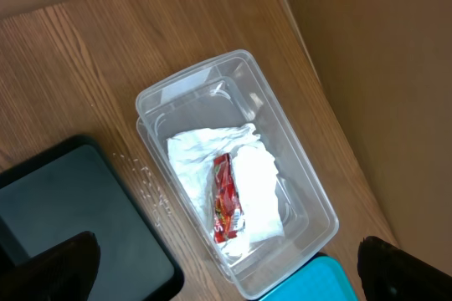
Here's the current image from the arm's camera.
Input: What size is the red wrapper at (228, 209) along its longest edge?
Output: Maybe 0.129 m.
